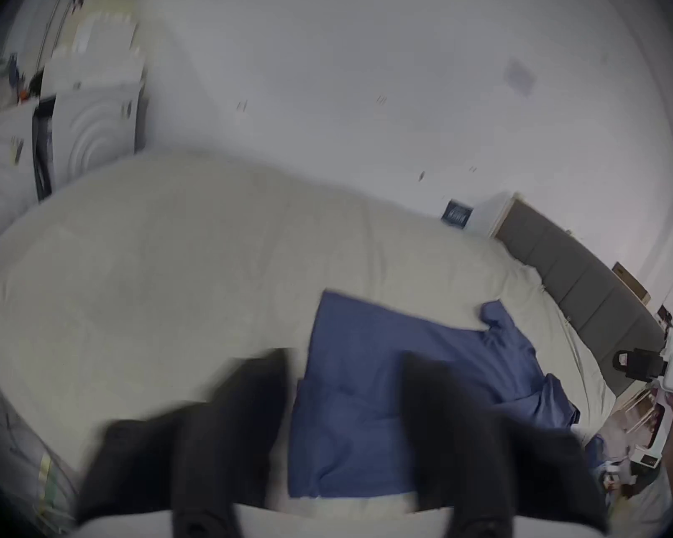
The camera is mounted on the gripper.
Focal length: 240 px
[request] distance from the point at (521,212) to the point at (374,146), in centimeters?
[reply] 86.7 centimetres.
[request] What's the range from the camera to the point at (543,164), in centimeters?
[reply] 102.7 centimetres.
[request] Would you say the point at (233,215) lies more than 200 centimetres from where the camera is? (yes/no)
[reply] No.
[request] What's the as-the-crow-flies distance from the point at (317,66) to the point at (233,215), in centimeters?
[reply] 80.9 centimetres.
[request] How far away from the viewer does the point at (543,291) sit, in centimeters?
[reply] 76.7 centimetres.
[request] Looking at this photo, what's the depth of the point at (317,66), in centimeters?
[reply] 80.7 centimetres.
